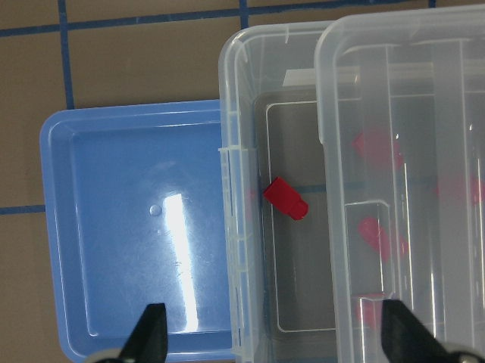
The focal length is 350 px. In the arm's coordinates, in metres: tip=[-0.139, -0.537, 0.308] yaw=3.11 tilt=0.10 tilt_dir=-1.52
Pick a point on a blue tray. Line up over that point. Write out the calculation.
Blue tray: at (132, 172)
Where the gripper would land: (258, 223)
Offset right in the image: about -0.166 m
Offset up in the image: about 0.070 m
Image right, in the arm's axes = (cos(yaw), sin(yaw)) = (cos(3.11), sin(3.11)) = (-1.000, 0.032)
Image up, in the arm's axes = (-sin(yaw), cos(yaw)) = (-0.032, -1.000)
Move = offset right * image right + offset up * image up = -0.166 * (-1.000, 0.032) + 0.070 * (-0.032, -1.000) = (0.164, -0.075) m
Goal = tip + move = (-0.139, -0.537) + (0.164, -0.075) = (0.025, -0.612) m
Length of the move = sqrt(0.164^2 + (-0.075)^2) = 0.180 m
Lined up already (within 0.02 m)? 0.180 >= 0.02, so no
